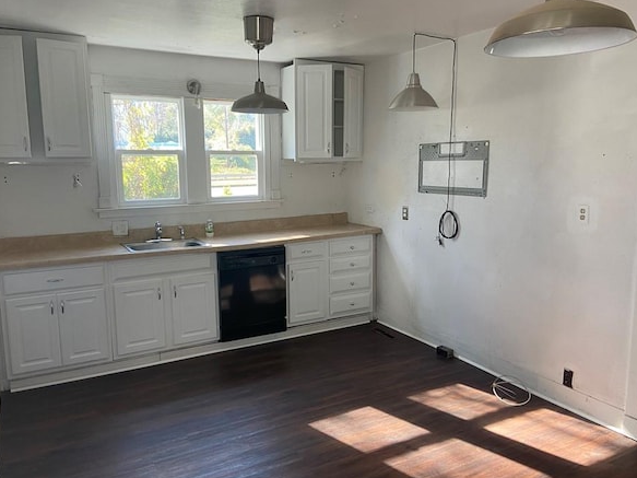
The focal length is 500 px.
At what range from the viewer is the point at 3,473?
2.48 m

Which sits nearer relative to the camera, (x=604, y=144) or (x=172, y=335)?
(x=604, y=144)

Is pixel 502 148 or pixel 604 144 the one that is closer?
pixel 604 144

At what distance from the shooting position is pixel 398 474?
2.50 metres

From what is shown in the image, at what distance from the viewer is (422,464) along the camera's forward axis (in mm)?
2587

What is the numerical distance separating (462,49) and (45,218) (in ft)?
11.3

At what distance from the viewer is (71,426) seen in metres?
2.95

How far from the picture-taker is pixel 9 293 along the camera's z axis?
3.25m

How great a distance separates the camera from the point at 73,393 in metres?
3.37

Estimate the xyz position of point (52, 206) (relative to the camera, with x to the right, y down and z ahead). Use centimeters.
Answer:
(-209, -26, 386)

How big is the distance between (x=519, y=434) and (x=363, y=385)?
1.05m

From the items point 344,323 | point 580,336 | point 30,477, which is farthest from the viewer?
point 344,323

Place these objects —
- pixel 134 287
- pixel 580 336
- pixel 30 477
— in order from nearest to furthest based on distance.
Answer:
pixel 30 477 < pixel 580 336 < pixel 134 287

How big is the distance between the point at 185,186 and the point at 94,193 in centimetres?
75

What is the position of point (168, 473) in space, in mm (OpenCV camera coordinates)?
(-759, 1185, 2501)

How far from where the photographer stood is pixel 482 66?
3.59 meters

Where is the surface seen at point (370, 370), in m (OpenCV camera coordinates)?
(0.39, 0.99, 3.74)

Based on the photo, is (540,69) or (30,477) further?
(540,69)

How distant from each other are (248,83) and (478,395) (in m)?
3.24

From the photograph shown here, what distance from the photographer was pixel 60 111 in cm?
350

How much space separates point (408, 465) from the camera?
2.58 metres

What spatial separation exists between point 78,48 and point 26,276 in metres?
1.64

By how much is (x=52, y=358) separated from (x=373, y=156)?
318 centimetres
